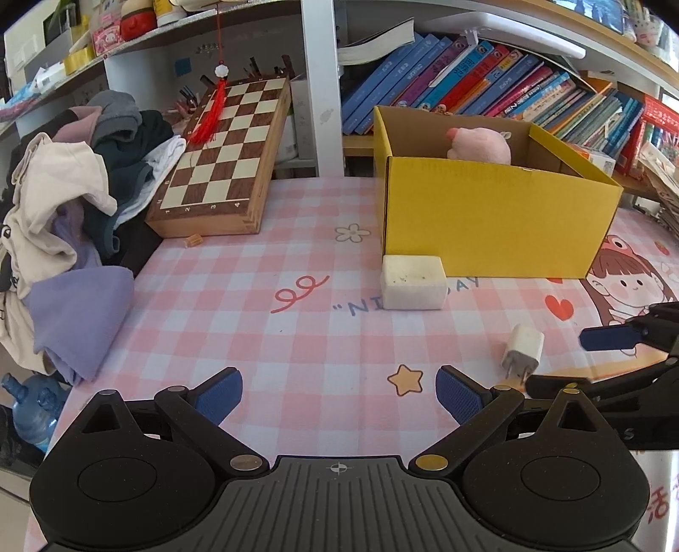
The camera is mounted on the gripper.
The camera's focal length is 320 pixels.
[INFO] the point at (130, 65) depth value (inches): 16
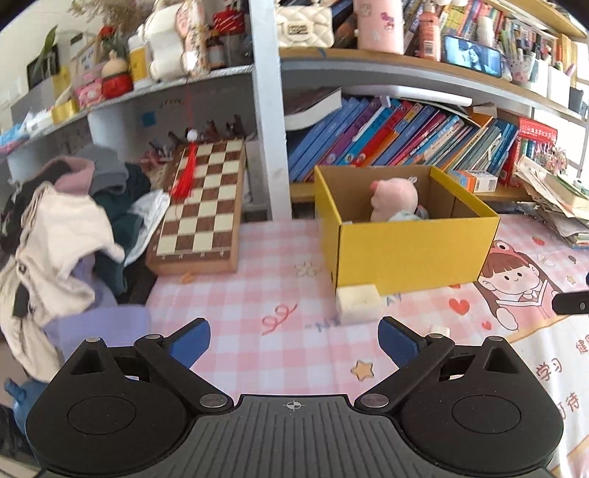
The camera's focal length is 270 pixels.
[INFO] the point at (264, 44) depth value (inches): 14
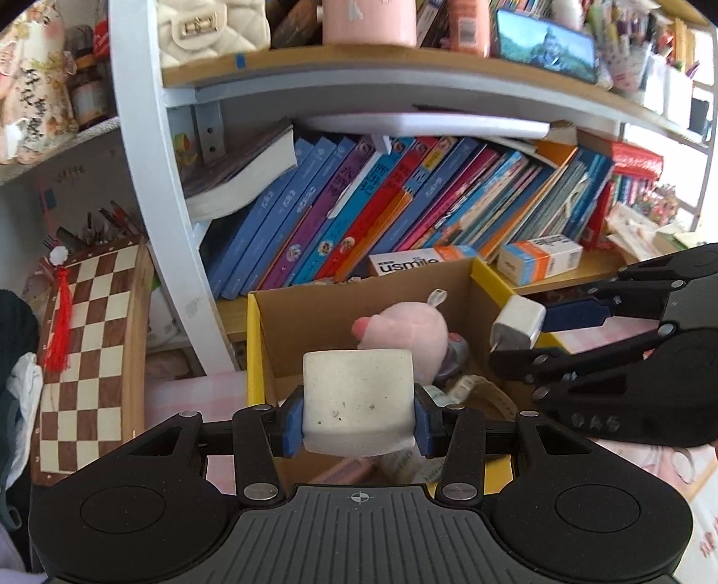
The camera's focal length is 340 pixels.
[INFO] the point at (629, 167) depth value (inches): 18
